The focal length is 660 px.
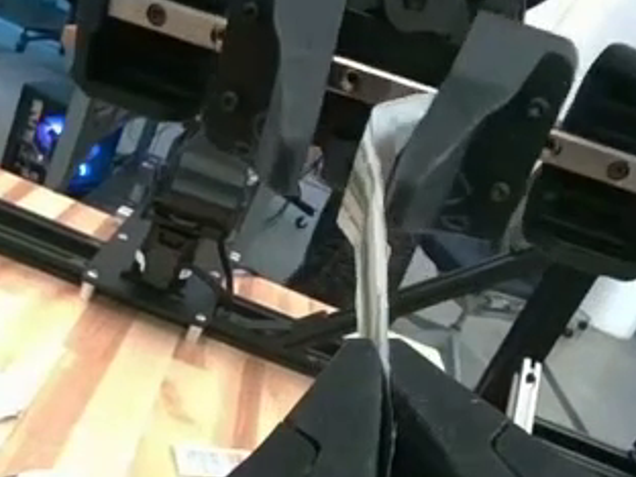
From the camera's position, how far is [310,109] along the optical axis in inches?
5.46

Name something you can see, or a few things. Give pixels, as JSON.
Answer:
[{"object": "packet", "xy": [376, 339]}]

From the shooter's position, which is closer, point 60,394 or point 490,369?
point 60,394

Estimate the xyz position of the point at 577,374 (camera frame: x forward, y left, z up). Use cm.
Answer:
(331.9, -131.9, -68.9)

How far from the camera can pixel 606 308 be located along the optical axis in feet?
12.519

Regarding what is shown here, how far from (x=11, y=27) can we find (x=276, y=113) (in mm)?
4477

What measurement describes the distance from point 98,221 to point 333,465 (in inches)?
28.88

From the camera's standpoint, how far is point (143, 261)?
62.4cm

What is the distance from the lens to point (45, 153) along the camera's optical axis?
92.36 inches

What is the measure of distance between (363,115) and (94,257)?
492 mm

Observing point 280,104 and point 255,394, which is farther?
point 255,394

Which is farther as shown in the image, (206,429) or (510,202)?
(206,429)

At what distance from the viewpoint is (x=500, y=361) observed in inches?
25.71

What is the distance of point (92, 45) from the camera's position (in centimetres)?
20.0

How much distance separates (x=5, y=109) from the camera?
11.070ft

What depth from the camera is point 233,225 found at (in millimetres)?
617

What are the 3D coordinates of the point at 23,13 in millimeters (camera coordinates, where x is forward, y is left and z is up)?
(3997, 1774, 1355)

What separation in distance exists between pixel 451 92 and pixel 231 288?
533 mm
